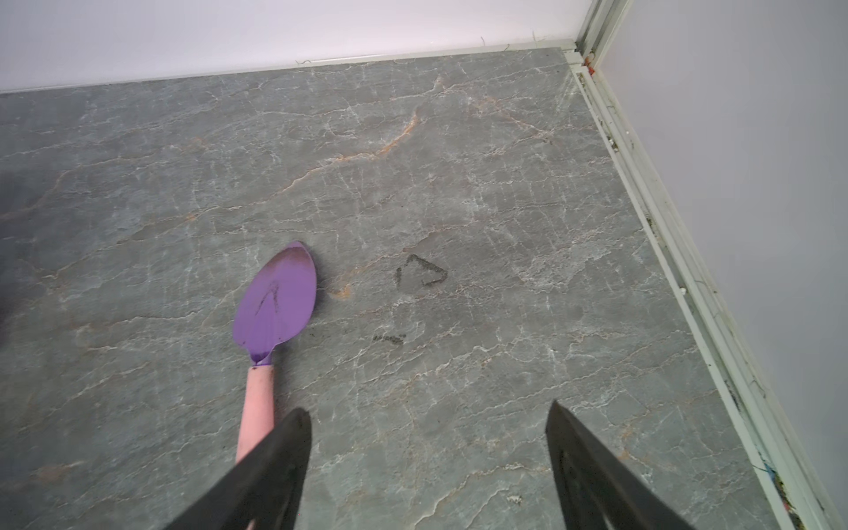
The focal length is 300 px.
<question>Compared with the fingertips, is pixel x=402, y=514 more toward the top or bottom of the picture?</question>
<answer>bottom</answer>
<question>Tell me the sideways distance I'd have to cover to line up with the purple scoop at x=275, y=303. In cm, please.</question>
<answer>12.3 cm left</answer>
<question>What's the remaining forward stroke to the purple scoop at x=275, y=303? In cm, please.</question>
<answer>14.0 cm</answer>
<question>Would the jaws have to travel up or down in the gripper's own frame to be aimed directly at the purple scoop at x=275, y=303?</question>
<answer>down</answer>
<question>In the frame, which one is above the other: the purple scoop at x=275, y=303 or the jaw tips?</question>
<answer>the purple scoop at x=275, y=303</answer>
